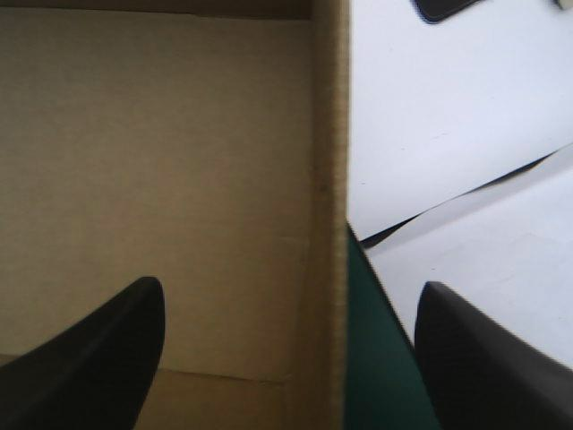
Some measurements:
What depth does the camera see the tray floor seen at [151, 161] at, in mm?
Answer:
The tray floor seen at [151, 161] sits about 233mm away.
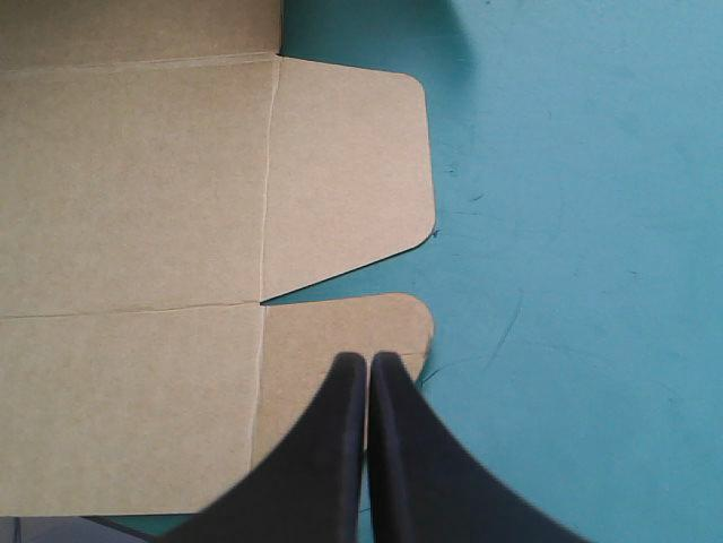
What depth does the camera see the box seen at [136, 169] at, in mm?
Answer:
The box seen at [136, 169] sits about 342mm away.
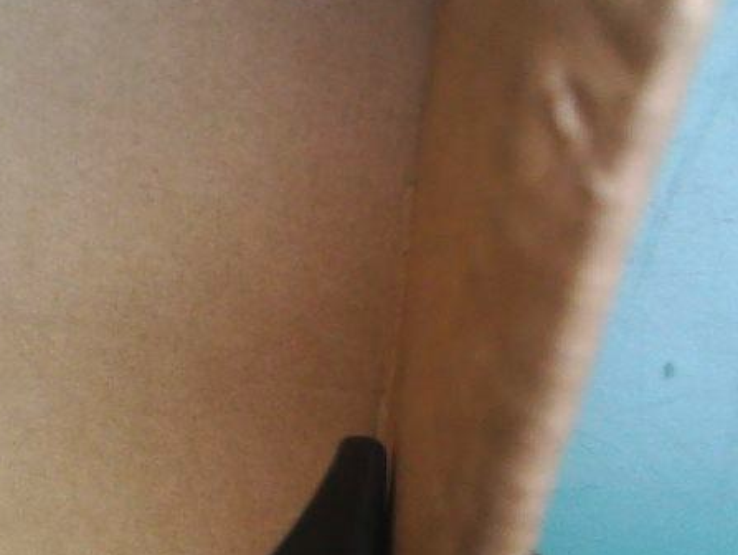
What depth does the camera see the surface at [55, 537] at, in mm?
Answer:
The surface at [55, 537] sits about 218mm away.
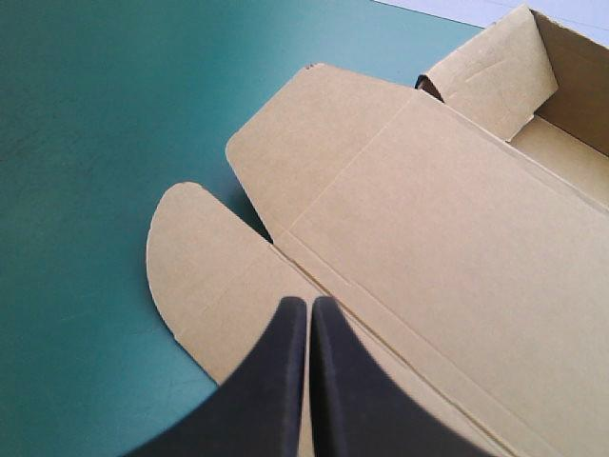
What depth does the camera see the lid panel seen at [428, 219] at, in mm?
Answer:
The lid panel seen at [428, 219] sits about 358mm away.
